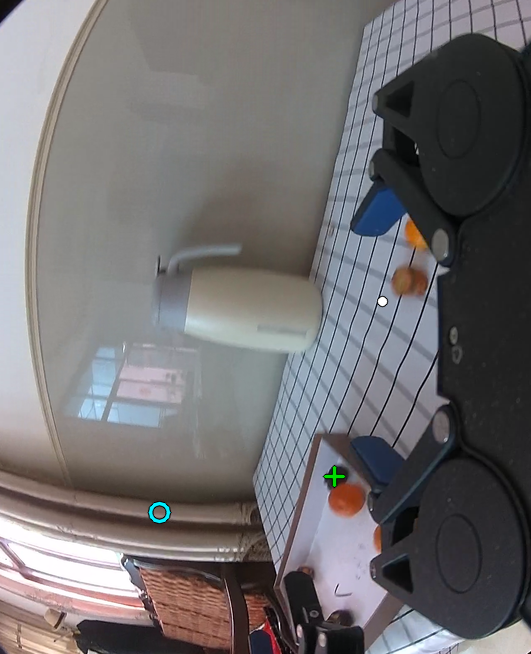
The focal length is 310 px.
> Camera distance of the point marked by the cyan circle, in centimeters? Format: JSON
{"answer_cm": 70}
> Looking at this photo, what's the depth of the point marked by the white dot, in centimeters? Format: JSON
{"answer_cm": 36}
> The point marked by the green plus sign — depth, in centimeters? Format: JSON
{"answer_cm": 35}
